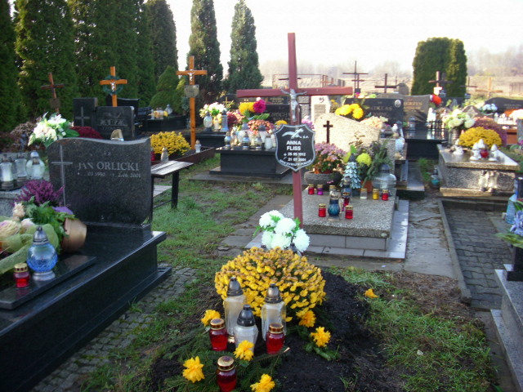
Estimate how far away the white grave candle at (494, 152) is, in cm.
780.0
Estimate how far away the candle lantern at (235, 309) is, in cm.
239.2
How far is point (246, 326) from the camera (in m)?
2.254
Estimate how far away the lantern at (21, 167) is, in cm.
532.6
